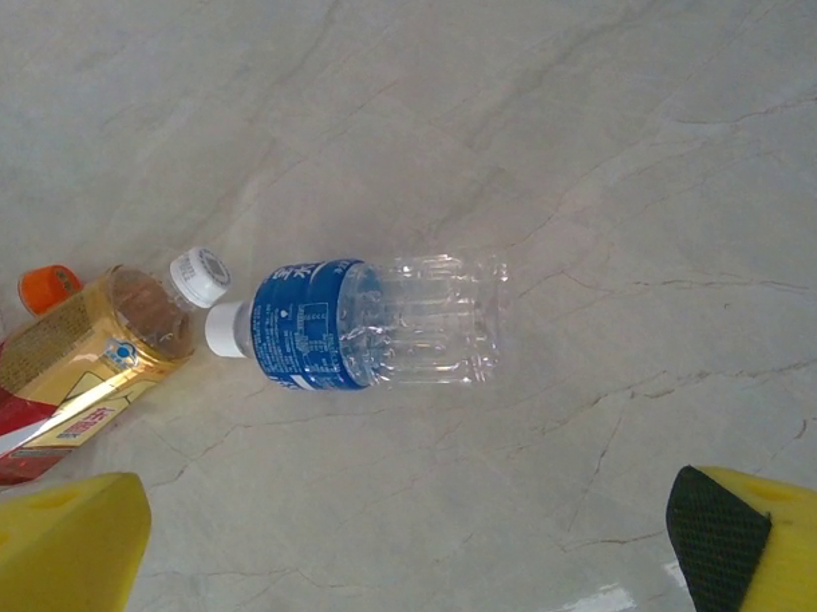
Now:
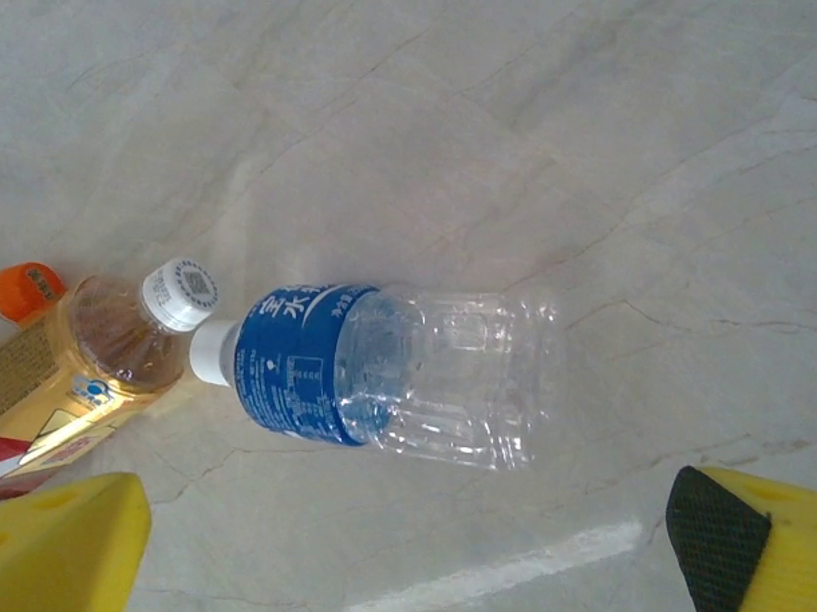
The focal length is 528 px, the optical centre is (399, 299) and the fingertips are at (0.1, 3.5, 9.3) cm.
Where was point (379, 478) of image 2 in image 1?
[367, 440]
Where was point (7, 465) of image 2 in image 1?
[30, 430]
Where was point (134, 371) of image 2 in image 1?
[158, 339]
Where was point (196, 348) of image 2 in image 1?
[211, 323]
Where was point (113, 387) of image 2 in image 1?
[139, 350]
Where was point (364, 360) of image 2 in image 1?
[361, 305]
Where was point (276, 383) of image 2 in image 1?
[288, 328]
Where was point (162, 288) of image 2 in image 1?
[188, 266]
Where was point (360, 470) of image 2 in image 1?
[350, 434]
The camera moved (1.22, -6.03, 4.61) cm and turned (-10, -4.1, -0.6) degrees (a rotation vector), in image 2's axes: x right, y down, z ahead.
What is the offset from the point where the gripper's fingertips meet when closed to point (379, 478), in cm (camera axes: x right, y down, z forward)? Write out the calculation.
Same point in image 1: (367, 440)
Lens distortion: small
With the camera's turn undone = (367, 440) rotated by (10, 4.1, 0.6) degrees = (404, 344)
Disparity in y = 344 - 478 = -134 px
Pixels from centre = 344 - 299 = 45 px
Depth = (focal length · move down - pixels from centre · move ahead) / disparity = (528 · (-6.03) - 45 · 4.61) / (-134) = (-3183.84 - 207.45) / (-134) = -3391.29 / (-134) = 25.3 cm
Right of the camera = (x - centre x) · depth / focal length = (379 - 399) · 25.3 / 528 = -1.0 cm
Down from the camera = (y - centre y) · depth / focal length = (478 - 299) · 25.3 / 528 = 8.6 cm
From the fingertips = (right, down, depth) - fingertips = (-1.0, 8.6, 25.3) - (0.1, 3.5, 9.3) = (-1.1, 5.1, 16.0) cm
Between the fingers? no
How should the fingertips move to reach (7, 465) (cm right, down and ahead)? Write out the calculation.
Same point in image 1: (30, 430)
Lens distortion: small
With the camera's turn undone = (30, 430) rotated by (10, 4.1, 0.6) degrees = (91, 328)
Disparity in y = 328 - 465 = -137 px
Pixels from centre = 328 - 299 = 29 px
Depth = (focal length · move down - pixels from centre · move ahead) / disparity = (528 · (-6.03) - 29 · 4.61) / (-137) = (-3183.84 - 133.69) / (-137) = -3317.53 / (-137) = 24.2 cm
Right of the camera ≈ -18.2 cm
Down from the camera ≈ 7.7 cm
From the fingertips = (right, down, depth) - fingertips = (-18.2, 7.7, 24.2) - (0.1, 3.5, 9.3) = (-18.3, 4.2, 14.9) cm
Between the fingers? no
